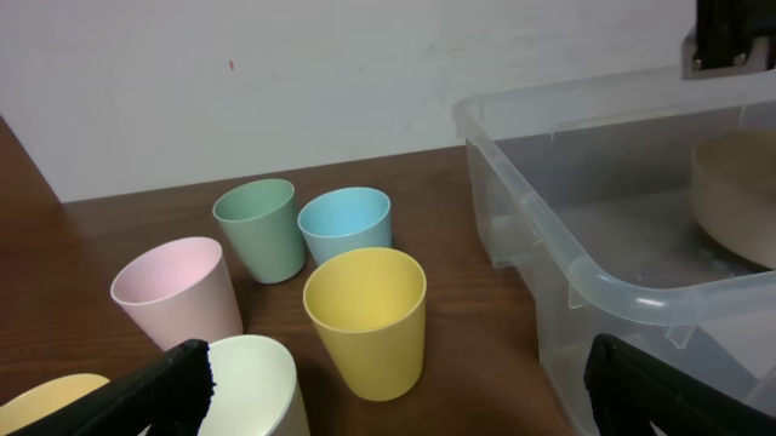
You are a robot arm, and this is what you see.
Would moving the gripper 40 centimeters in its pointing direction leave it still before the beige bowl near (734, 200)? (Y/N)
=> N
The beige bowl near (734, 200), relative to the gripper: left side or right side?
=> right
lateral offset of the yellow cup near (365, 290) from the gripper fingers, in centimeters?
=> left: 1.8 centimeters
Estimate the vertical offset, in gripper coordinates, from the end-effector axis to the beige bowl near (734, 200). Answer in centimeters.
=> down: 5.0 centimeters
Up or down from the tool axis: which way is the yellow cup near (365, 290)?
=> down
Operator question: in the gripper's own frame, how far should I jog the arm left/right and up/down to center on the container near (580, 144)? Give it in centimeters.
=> right: 18.4 centimeters / down: 3.1 centimeters
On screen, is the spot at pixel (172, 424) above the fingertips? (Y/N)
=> N
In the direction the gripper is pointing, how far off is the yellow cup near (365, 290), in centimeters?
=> 16.2 centimeters
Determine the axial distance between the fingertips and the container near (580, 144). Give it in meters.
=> 0.305 meters
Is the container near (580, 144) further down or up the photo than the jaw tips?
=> up
